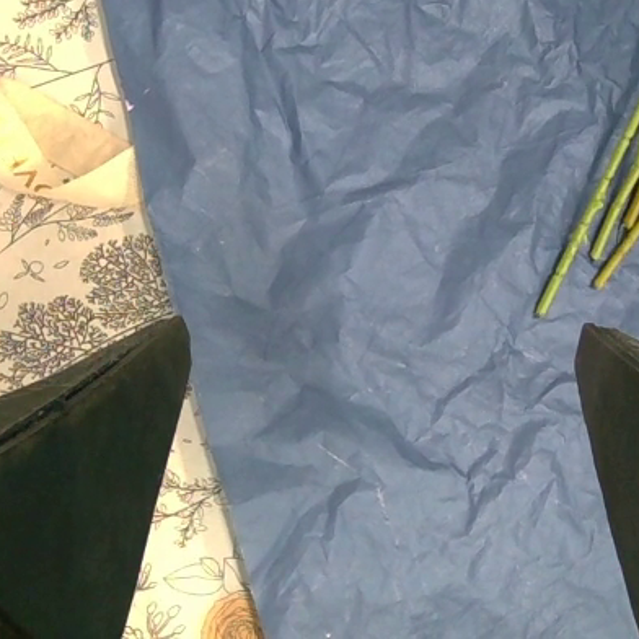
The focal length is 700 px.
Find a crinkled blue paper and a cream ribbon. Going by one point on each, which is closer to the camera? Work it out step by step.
Crinkled blue paper: at (387, 15), depth ≈ 33.9 cm
Cream ribbon: at (41, 149), depth ≈ 30.7 cm
Depths: 30.7 < 33.9
Closer: cream ribbon
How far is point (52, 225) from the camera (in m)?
0.311
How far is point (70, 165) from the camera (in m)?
0.311
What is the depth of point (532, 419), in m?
0.342
